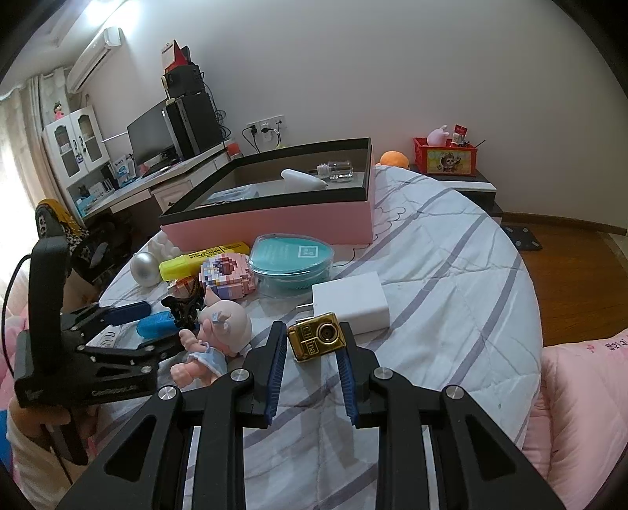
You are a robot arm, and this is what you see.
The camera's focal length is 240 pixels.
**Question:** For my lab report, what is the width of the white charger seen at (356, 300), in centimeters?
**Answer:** 4.7cm.

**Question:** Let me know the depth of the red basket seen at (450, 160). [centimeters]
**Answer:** 97.8cm.

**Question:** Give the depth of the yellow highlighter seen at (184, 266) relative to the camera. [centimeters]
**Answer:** 21.8cm.

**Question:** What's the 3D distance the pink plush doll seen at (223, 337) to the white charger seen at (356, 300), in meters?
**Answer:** 0.088m.

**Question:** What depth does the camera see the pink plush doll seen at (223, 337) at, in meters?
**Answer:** 0.141m.

